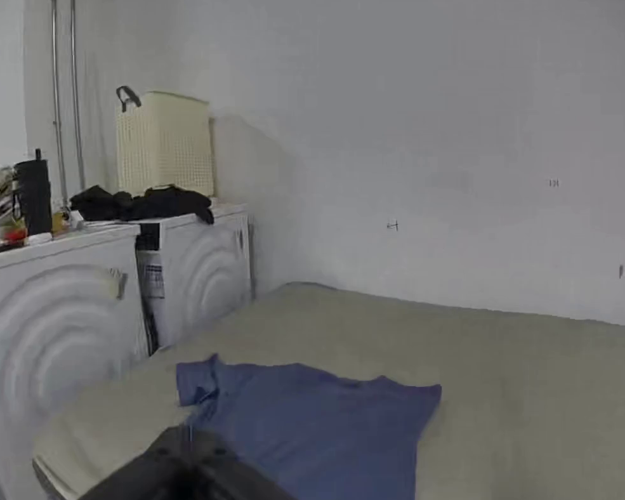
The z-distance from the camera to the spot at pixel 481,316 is 120 cm.
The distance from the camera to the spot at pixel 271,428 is 59 cm.
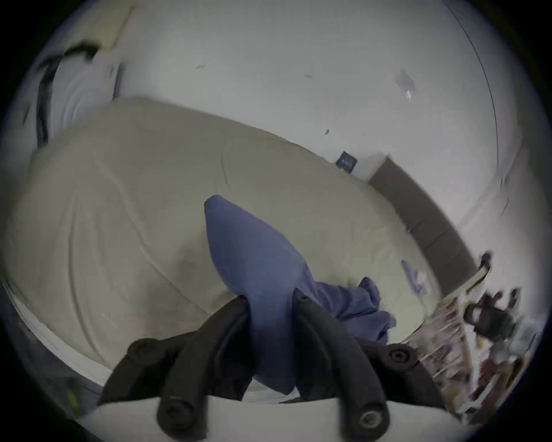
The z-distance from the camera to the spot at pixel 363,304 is 27 cm.
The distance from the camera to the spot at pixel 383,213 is 85 cm.
